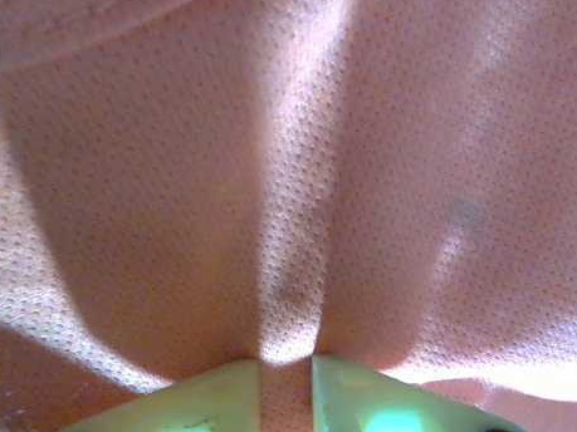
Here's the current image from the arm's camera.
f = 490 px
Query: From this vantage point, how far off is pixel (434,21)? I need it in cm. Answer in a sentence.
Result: From the lens, pixel (434,21) is about 8.0 centimetres away.
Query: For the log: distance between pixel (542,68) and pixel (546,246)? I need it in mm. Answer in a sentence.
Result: In the real scene, pixel (542,68) and pixel (546,246) are separated by 34 millimetres, point to point.
